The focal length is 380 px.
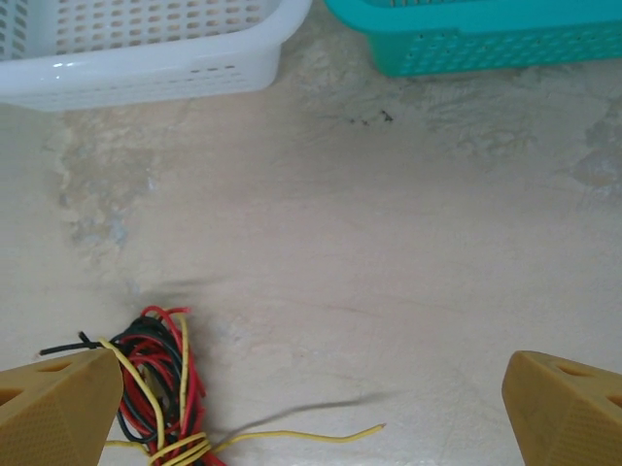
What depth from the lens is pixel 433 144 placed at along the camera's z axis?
271 mm

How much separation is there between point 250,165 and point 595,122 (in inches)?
9.55

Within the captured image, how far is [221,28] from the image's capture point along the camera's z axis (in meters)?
0.295

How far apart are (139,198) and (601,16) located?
291 mm

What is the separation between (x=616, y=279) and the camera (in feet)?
0.803

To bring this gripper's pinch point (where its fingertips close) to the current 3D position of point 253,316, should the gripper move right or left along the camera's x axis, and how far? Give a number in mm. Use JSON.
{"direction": "left", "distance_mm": 39}

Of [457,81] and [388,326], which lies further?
[457,81]

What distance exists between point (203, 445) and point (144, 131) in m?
0.227

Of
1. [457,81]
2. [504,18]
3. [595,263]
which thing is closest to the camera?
[504,18]

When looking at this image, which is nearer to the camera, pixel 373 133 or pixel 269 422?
pixel 269 422

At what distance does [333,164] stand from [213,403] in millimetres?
185

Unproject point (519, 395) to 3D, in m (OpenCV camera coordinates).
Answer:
(0.049, 0.038, 0.088)

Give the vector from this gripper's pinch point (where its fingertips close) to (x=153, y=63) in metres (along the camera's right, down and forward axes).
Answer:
(-0.076, -0.115, 0.091)

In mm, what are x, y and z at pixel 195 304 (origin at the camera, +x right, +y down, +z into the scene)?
(-80, 52, 270)

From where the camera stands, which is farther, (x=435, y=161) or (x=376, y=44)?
(x=435, y=161)

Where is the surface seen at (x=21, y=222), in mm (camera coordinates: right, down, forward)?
(-223, -6, 294)

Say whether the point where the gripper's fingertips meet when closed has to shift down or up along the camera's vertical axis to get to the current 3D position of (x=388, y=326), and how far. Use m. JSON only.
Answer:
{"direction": "down", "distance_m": 0.030}

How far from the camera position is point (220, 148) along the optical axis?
0.287 m

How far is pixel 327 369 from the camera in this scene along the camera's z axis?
0.255 m

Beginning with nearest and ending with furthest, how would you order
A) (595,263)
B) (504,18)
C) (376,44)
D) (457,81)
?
(504,18) < (376,44) < (595,263) < (457,81)

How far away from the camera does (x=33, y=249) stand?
290 mm

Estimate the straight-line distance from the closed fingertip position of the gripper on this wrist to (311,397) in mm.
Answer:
177

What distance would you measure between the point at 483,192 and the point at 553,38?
9.7cm

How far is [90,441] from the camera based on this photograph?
0.277 feet

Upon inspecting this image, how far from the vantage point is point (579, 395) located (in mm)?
69

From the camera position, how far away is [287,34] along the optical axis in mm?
180

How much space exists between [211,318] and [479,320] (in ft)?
0.594
